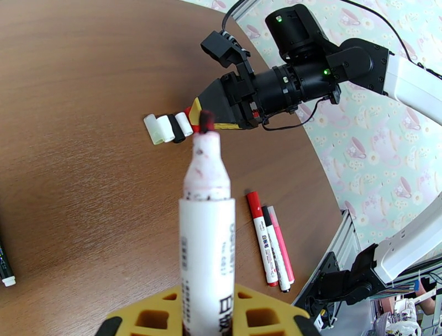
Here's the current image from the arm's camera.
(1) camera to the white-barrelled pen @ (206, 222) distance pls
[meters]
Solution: ~0.054 m
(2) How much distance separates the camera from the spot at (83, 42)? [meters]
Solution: ~0.261 m
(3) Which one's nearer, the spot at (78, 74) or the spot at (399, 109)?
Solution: the spot at (78, 74)
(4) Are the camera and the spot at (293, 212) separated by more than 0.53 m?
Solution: no
